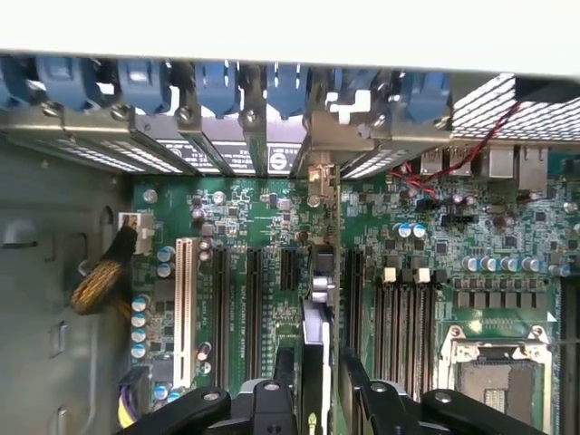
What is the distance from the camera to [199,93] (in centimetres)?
9.9

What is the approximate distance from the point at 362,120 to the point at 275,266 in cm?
12.6

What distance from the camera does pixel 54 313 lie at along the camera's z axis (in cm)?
15.3

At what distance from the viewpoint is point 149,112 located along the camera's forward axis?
104 millimetres

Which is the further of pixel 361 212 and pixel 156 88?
pixel 361 212

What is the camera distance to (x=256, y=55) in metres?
0.069

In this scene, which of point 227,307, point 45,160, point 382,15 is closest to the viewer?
point 382,15

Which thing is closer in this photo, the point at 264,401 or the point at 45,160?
the point at 264,401

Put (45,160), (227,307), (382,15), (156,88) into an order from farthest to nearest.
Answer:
(227,307), (45,160), (156,88), (382,15)

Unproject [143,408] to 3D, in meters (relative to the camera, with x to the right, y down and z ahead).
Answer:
(-0.083, 0.106, 0.201)

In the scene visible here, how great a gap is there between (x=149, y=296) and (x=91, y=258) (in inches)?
1.83

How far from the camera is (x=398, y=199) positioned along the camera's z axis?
0.226 meters

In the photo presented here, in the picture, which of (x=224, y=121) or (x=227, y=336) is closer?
(x=224, y=121)

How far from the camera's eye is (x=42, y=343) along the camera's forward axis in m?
0.145

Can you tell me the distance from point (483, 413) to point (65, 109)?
0.139 metres

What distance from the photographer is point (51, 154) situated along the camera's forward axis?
0.145 metres

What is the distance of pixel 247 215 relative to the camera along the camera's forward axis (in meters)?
0.221

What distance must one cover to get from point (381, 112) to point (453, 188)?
0.136 meters

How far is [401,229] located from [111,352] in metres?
0.187

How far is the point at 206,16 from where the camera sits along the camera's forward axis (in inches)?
2.68

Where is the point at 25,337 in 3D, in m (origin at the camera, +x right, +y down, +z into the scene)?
(-0.101, 0.044, 0.135)

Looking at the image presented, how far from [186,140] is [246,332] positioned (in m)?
0.134

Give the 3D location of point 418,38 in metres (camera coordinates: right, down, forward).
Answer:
(0.026, -0.037, 0.071)
